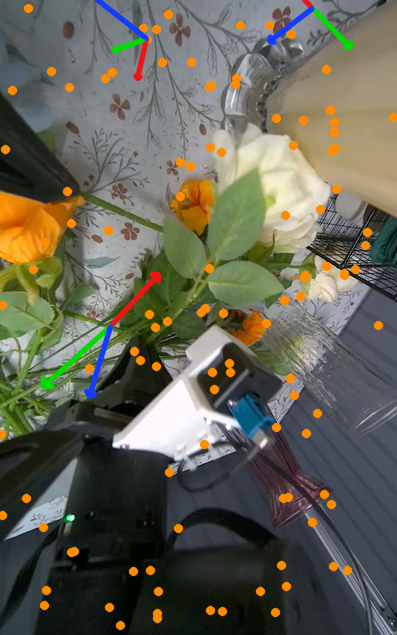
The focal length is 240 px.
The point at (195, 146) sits 208 mm from the camera.
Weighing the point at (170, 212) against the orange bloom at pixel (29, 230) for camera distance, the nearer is the orange bloom at pixel (29, 230).
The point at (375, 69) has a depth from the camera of 98 mm.
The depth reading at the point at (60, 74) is 155 mm.
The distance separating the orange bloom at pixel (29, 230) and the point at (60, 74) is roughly 107 mm.
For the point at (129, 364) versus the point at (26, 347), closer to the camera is the point at (129, 364).
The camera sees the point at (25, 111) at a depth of 124 mm.
